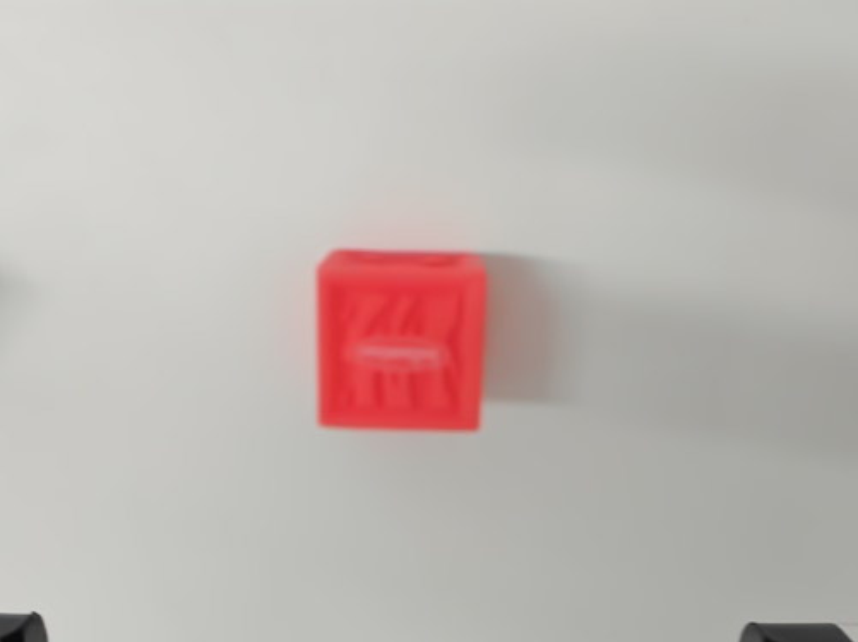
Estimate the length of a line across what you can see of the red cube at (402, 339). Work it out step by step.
True size ≈ 5.3 cm
Edge pixels: (319, 339), (482, 339)
Size in the image = 482 - 319 = 163 px
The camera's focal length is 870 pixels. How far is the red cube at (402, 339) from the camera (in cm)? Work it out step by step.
Depth = focal length × true size / size in the image = 870 × 5.3 / 163 = 28.3 cm
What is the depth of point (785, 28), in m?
0.30
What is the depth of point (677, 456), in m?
0.34
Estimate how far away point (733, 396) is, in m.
0.34
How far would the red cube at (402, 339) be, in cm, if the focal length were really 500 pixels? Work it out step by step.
Depth = focal length × true size / size in the image = 500 × 5.3 / 163 = 16.3 cm
